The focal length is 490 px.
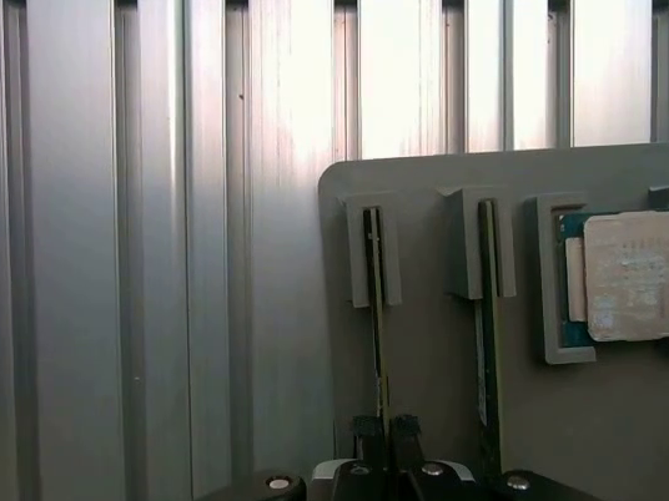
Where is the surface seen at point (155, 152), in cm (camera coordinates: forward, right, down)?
(18.2, -6.5, -3.6)

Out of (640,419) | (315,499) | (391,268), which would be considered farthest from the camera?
(640,419)

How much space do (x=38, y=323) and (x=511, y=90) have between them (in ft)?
0.639

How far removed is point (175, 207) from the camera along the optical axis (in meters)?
0.182

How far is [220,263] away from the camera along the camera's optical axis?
182mm

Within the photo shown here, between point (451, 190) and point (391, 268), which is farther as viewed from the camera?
point (451, 190)

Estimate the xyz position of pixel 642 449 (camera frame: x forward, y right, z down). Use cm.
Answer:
(17.4, 11.4, 7.4)

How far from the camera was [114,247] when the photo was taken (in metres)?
0.182

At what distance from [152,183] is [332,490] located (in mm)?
131

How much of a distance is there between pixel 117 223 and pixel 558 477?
186mm

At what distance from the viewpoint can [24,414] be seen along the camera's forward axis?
18.2 centimetres

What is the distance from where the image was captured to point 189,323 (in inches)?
7.17

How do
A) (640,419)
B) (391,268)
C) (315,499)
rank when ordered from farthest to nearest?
(640,419) → (391,268) → (315,499)

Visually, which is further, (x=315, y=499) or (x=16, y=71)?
(x=16, y=71)

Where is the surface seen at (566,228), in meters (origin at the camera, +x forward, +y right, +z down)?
(0.163, 0.078, -0.007)

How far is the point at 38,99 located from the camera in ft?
0.597

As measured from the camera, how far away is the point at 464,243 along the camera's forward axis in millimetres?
154

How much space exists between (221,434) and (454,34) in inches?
6.88

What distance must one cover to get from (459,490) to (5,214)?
0.179 meters

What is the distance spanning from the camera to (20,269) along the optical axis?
18.2 cm

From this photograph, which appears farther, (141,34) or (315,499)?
(141,34)

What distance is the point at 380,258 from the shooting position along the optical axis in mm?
155

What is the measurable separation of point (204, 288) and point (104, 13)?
0.107 metres
